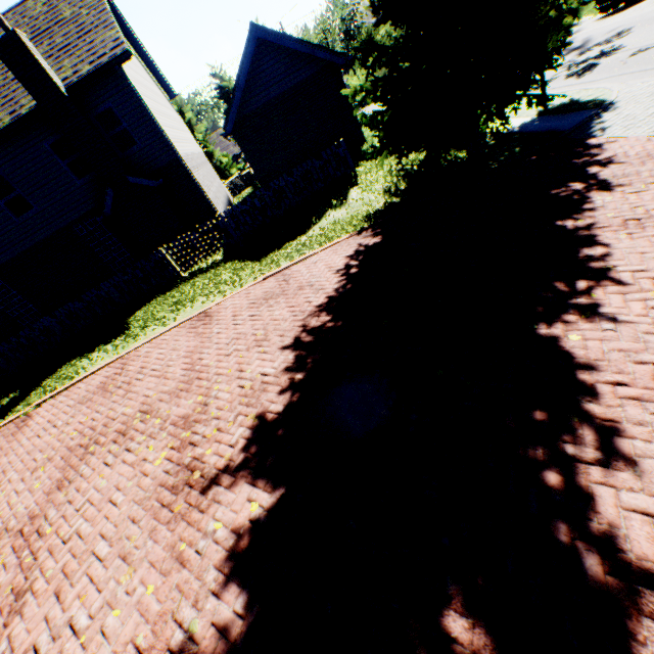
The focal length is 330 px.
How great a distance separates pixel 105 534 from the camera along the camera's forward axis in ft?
14.3

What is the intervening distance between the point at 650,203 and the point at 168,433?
9169mm

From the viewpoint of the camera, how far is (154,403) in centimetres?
653

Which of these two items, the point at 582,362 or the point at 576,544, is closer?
the point at 576,544

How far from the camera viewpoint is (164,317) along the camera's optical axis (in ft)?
33.7

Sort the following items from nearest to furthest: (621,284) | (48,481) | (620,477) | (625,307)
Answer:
(620,477) → (625,307) → (621,284) → (48,481)

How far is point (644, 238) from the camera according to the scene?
498cm

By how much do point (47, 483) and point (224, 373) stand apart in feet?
12.0

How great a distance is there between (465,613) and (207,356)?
616 centimetres

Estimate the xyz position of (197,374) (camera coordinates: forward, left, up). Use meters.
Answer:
(6.70, 2.65, -0.97)

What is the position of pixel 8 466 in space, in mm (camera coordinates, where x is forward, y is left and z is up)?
(7180, 6989, -3063)

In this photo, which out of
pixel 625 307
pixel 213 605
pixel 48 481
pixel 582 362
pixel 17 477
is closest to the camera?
pixel 213 605

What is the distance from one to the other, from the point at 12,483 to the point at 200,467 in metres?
4.99

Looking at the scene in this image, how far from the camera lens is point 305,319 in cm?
675

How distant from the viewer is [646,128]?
26.8ft

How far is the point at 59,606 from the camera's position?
3793 millimetres

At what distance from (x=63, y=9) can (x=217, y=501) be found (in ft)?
65.1

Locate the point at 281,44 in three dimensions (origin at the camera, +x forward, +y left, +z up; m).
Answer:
(12.37, 1.72, 10.69)

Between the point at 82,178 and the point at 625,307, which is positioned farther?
the point at 82,178

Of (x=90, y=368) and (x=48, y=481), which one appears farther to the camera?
(x=90, y=368)

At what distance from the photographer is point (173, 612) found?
3.20 metres

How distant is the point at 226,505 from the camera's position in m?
3.91

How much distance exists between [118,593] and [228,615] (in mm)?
1583
